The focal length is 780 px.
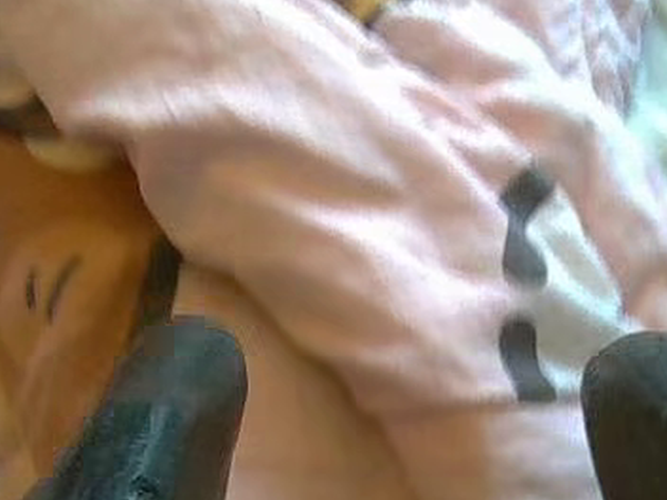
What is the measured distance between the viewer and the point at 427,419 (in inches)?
5.98

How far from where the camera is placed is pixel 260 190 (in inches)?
6.85

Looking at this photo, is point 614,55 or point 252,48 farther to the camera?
point 614,55

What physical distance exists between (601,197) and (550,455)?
0.08 meters

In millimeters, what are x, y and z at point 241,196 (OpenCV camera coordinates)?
(-21, -12, 176)

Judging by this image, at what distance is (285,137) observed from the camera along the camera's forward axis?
176 millimetres

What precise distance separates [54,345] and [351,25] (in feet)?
0.41

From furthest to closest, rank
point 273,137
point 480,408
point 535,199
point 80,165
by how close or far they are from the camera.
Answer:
point 80,165 > point 535,199 > point 273,137 > point 480,408

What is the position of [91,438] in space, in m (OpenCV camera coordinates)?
(-0.022, 0.017, 0.069)

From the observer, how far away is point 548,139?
20.9cm

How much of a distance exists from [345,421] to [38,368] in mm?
83

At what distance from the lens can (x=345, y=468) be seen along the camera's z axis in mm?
164

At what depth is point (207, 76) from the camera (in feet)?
0.61

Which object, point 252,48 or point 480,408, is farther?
point 252,48

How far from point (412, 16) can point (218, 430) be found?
0.598ft

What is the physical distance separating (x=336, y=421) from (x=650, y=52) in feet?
0.77

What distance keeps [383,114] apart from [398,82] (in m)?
0.03

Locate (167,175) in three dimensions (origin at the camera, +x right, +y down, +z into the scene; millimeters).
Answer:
(-39, -17, 184)

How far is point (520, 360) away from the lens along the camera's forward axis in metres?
0.16

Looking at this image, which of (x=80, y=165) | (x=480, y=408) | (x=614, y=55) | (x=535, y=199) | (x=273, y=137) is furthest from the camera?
(x=614, y=55)

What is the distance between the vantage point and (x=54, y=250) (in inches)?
8.19

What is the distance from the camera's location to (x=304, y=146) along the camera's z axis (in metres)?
0.17

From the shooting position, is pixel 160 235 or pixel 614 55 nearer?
pixel 160 235
